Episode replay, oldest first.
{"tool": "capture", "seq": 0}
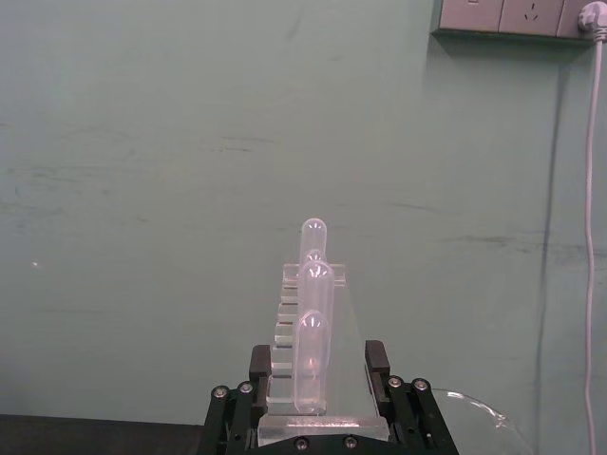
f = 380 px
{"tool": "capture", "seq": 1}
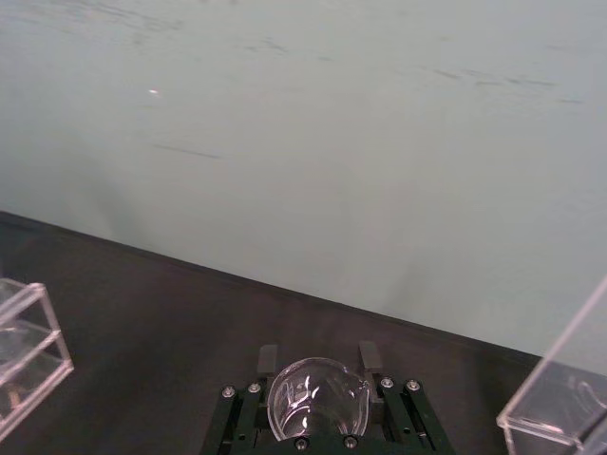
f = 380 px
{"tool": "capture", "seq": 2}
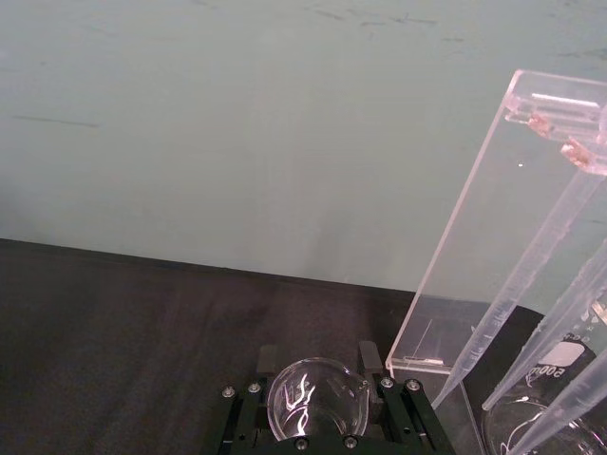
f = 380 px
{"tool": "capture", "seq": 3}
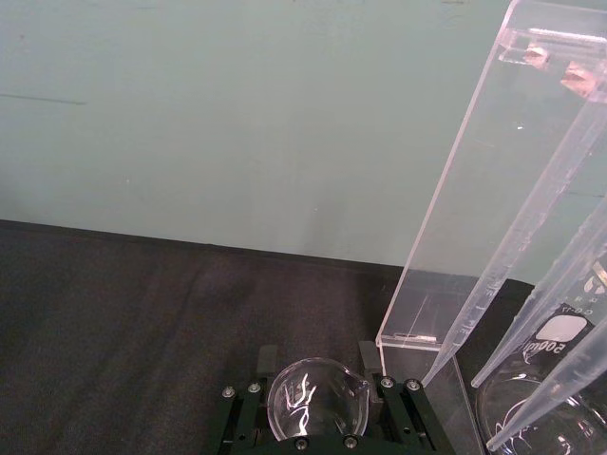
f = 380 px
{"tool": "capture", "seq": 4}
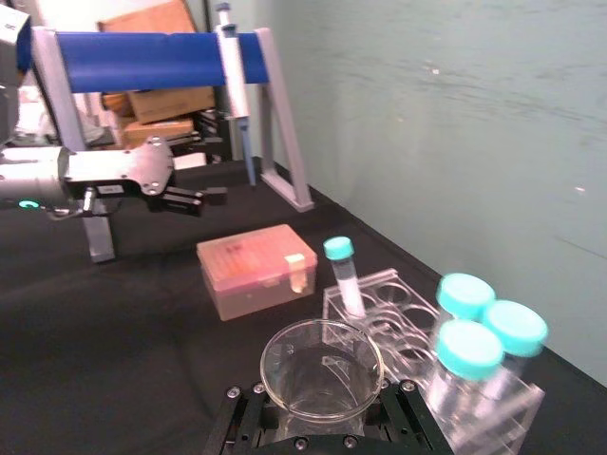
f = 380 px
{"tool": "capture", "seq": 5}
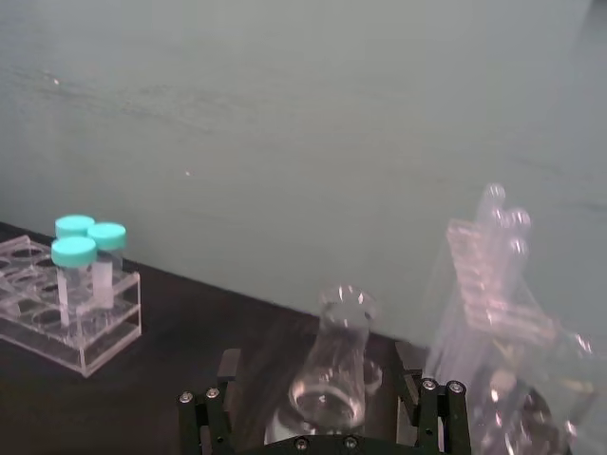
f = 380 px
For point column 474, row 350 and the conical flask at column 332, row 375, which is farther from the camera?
Between point column 474, row 350 and the conical flask at column 332, row 375, the object deeper in the scene is the conical flask at column 332, row 375.
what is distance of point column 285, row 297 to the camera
As far as I can tell, point column 285, row 297 is 84.5 centimeters from the camera.
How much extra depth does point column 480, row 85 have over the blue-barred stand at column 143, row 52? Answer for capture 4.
The front-to-back separation from the blue-barred stand at column 143, row 52 back to point column 480, row 85 is 18.9 centimeters.
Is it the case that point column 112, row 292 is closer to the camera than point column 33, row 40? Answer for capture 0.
No
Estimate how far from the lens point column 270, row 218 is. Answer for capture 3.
The camera depth at point column 270, row 218 is 63.9 centimeters.
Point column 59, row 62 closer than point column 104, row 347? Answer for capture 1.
No
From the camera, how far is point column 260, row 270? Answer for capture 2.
The camera sees point column 260, row 270 at a depth of 70.8 centimeters.
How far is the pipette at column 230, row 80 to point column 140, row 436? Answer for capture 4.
distance from the pipette at column 230, row 80 to point column 140, row 436 is roughly 43.6 centimeters
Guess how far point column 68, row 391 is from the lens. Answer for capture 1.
The distance from the camera to point column 68, row 391 is 29.0 centimeters.
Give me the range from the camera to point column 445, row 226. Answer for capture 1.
Relative to the camera, point column 445, row 226 sits at a depth of 57.1 centimeters.
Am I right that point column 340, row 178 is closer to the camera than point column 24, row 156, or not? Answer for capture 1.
Yes
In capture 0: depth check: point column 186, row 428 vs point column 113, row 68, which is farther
Measured from the camera, the farther of point column 186, row 428 and point column 113, row 68 is point column 113, row 68.
